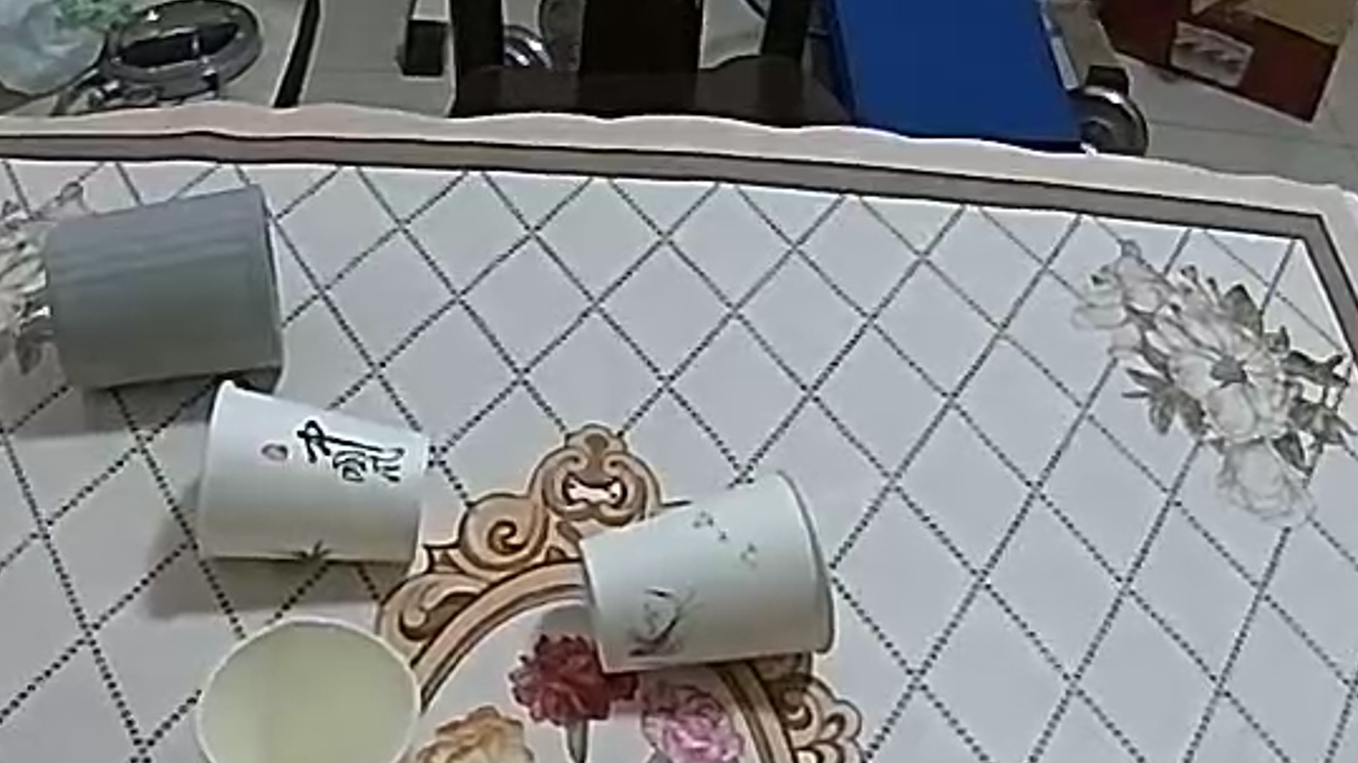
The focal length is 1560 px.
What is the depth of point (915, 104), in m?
1.789
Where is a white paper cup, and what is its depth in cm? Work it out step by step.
Location: (303, 713)
Endpoints: (207, 759), (414, 759)
Size in the image = 414 - 207 = 207 px
Real size: about 7.3 cm
Depth = focal length * real size / size in the image = 1560 * 7.3 / 207 = 55.0 cm
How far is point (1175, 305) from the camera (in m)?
0.804
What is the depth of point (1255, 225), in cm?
86.1
